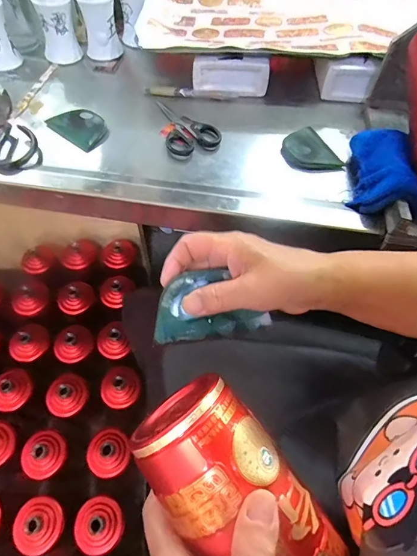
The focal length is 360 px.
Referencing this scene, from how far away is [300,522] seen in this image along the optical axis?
0.220m

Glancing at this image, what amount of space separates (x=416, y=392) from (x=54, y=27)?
64.6 centimetres

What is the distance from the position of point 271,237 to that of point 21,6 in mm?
588

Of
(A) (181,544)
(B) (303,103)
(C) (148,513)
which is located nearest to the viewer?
(A) (181,544)

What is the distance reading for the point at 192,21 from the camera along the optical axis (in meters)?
0.540

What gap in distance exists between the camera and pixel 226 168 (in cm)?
43.1

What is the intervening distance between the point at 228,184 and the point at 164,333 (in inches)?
7.97

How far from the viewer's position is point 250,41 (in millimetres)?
504

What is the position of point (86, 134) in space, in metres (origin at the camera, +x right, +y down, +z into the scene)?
(-0.158, -0.186, 0.453)

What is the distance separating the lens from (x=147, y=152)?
456 millimetres

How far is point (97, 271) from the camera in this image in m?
1.077

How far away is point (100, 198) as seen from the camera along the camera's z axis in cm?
39.7

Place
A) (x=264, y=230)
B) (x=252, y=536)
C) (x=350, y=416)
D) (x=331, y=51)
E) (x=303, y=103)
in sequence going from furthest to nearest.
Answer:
(x=303, y=103) → (x=331, y=51) → (x=264, y=230) → (x=350, y=416) → (x=252, y=536)

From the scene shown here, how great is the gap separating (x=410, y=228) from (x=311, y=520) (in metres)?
0.275

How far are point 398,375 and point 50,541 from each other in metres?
0.606

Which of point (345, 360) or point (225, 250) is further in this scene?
point (345, 360)

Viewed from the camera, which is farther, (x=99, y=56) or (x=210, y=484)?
(x=99, y=56)

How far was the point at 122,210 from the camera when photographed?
1.342 feet

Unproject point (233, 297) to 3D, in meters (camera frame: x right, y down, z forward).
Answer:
(0.018, 0.014, 0.268)

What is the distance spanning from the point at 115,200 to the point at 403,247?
309mm

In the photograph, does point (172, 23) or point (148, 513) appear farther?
point (172, 23)

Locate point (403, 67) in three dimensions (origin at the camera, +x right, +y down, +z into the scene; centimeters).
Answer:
(23.9, -25.9, 43.8)

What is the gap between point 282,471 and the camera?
9.22 inches
